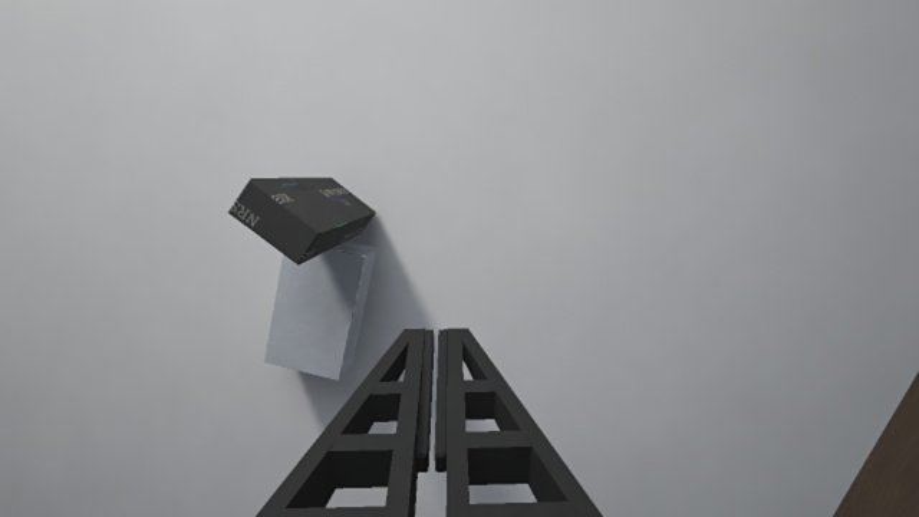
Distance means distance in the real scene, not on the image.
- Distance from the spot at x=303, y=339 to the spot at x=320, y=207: 3 in
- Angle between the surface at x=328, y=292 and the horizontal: 0°
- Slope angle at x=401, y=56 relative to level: 0°
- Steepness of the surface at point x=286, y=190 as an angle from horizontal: 90°
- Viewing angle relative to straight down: 11°
